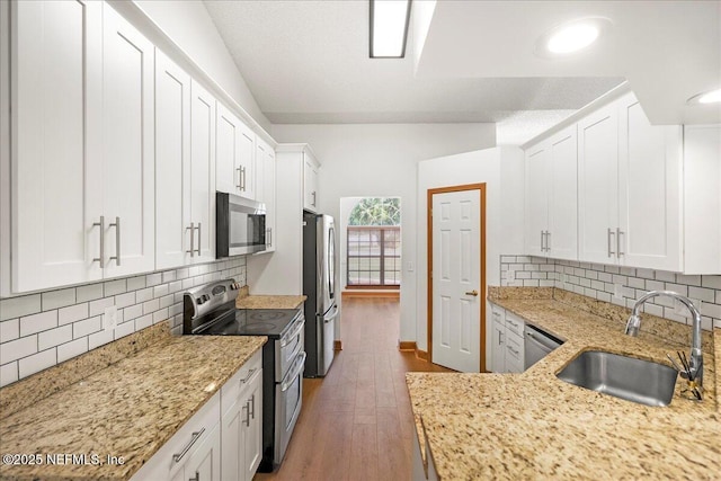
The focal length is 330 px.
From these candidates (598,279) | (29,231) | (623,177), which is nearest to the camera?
(29,231)

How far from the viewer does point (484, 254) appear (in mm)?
3539

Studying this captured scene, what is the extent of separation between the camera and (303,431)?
261 cm

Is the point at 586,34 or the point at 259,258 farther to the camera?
the point at 259,258

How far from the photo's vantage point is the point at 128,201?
4.32 feet

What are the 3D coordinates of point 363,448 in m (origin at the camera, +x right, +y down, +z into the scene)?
(0.02, 1.54, 2.41)

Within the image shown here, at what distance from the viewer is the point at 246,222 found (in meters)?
2.48

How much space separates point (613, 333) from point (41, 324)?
10.2ft

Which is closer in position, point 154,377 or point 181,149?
point 154,377

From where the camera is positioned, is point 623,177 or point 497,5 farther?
point 623,177

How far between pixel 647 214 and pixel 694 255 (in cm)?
32

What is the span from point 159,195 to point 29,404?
0.91 metres

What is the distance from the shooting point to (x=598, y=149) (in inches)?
92.0

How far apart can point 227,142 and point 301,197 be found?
1275 millimetres

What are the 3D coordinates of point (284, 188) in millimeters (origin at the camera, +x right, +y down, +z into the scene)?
(-824, -562, 3545)

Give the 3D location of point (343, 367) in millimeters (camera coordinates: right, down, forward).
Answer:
(-207, 1510, 3879)

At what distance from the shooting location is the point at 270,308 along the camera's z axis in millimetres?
2877

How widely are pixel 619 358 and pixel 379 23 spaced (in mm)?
2778

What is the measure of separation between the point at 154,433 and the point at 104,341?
0.81 meters

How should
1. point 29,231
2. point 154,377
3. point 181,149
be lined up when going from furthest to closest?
point 181,149
point 154,377
point 29,231

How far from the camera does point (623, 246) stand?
214cm

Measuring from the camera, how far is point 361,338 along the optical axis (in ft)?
16.7

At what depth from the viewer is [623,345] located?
1966 mm
